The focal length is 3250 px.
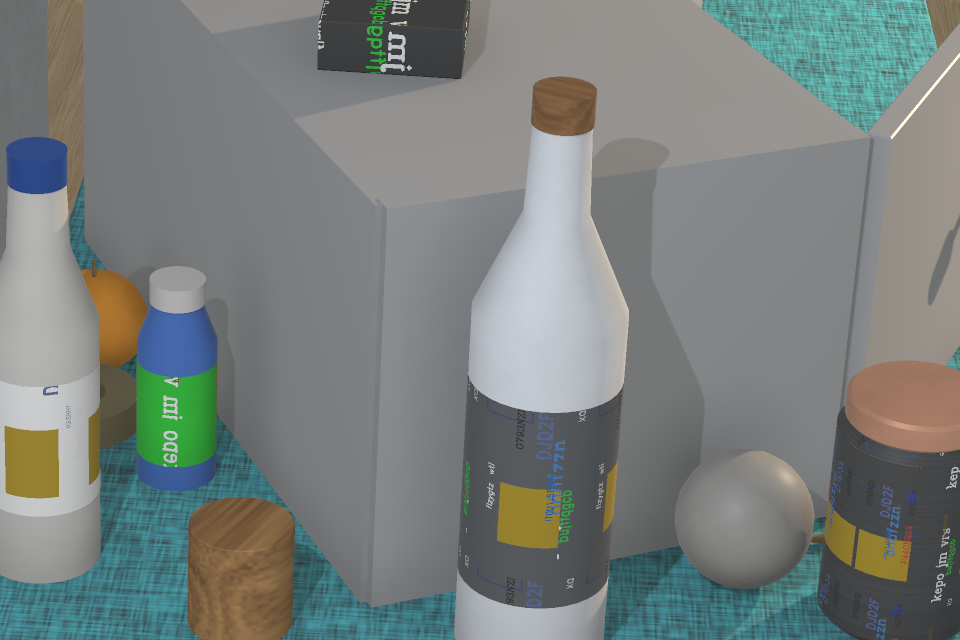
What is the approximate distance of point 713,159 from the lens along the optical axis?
163.0 cm

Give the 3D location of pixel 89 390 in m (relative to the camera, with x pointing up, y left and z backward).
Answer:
(-0.035, 0.197, -1.635)

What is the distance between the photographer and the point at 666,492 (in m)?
1.713

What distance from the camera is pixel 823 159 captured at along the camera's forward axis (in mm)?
1658

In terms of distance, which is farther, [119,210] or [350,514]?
[119,210]

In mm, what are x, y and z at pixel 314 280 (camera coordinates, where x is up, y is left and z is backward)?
(20, 84, -1657)

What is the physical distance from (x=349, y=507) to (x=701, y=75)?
0.299 meters

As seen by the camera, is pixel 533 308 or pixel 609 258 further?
pixel 609 258

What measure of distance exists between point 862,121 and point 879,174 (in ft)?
1.894

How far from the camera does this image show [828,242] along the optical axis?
1684 millimetres

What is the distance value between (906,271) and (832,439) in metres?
0.103

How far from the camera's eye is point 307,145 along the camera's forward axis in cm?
163.7

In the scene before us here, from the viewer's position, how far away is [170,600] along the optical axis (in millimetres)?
1661

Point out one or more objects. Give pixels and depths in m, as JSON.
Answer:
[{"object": "ball", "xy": [744, 518], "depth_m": 1.654}]

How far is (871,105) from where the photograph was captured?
7.462ft

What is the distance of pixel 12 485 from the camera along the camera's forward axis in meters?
1.644

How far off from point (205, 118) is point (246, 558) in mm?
290
